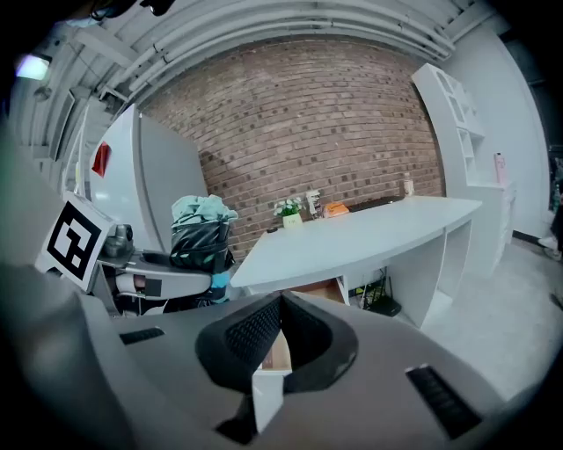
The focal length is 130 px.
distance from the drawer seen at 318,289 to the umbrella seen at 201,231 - 50 centimetres
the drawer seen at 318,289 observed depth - 50 centimetres
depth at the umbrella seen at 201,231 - 14 centimetres
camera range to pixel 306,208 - 86 centimetres
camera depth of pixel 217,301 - 16 centimetres
